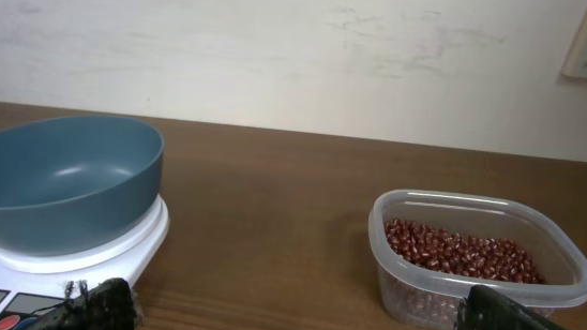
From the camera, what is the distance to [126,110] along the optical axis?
26.09 inches

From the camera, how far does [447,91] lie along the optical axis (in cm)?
56.4

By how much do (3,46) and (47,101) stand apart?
0.110 meters

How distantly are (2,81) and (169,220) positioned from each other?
21.51 inches

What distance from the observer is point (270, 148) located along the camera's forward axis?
56.7cm

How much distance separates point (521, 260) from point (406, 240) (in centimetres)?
10.2

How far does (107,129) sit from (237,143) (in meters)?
0.229

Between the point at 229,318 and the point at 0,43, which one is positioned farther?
the point at 0,43

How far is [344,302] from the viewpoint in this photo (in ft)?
0.994

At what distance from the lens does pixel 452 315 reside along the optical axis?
25.9 cm

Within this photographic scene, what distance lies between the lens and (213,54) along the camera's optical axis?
1.937 ft

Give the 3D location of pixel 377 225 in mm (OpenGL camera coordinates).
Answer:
(69, -50, -283)

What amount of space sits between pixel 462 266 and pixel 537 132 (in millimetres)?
421

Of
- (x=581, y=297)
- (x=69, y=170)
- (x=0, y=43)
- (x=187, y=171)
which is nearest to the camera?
(x=581, y=297)

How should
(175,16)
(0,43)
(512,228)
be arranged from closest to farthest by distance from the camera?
1. (512,228)
2. (175,16)
3. (0,43)

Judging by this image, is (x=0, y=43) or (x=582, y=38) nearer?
(x=582, y=38)

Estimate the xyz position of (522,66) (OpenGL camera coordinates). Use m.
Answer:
(0.355, 0.152, -0.531)

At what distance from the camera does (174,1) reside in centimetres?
56.0

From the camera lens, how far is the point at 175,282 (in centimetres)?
31.4

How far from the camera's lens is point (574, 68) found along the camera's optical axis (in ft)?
1.682

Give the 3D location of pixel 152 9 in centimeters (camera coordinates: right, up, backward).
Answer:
(-22.8, 25.2, -57.0)

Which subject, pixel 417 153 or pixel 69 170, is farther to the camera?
pixel 417 153

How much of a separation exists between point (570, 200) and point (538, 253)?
0.823ft
